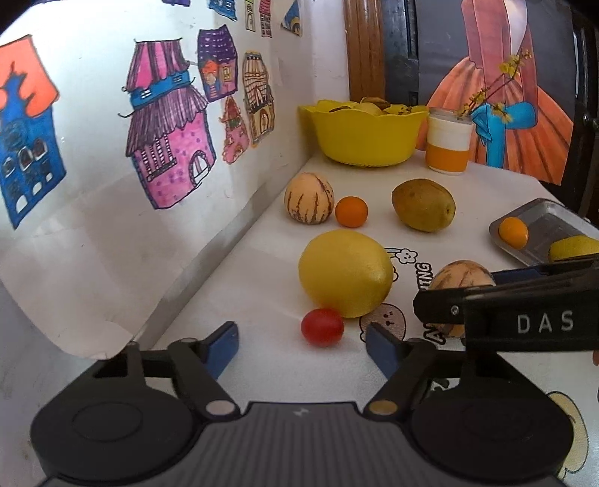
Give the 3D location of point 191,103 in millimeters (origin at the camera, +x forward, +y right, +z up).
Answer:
(158, -76, 107)

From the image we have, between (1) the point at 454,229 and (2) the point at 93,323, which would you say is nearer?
(2) the point at 93,323

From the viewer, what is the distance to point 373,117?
1.088 ft

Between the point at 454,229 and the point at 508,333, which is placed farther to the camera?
the point at 454,229

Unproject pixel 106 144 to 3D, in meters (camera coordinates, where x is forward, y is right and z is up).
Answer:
(0.106, -0.099, 0.059)

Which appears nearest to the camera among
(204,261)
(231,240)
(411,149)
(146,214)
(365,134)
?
(146,214)

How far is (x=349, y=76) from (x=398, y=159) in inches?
9.06

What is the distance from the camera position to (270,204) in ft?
1.071

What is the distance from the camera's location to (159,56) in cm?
11.8

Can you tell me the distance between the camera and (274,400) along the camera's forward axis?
133 millimetres

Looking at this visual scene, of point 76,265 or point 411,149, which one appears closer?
point 76,265

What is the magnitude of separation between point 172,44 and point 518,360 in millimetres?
307

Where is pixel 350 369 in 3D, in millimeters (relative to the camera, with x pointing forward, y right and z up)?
(149, 28, -62)

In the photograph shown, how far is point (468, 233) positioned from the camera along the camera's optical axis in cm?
25.9

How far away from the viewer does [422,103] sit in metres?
0.636

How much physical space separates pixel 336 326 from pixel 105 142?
0.528 ft

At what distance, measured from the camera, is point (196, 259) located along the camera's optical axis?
19.8 centimetres

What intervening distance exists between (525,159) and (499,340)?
0.924 metres

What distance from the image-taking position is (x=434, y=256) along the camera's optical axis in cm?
23.2

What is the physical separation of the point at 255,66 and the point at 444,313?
0.285 metres

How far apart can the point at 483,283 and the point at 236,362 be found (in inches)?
5.96

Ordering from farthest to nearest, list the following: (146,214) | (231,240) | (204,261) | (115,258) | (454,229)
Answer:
(454,229), (231,240), (204,261), (146,214), (115,258)

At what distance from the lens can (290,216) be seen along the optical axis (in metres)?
0.298
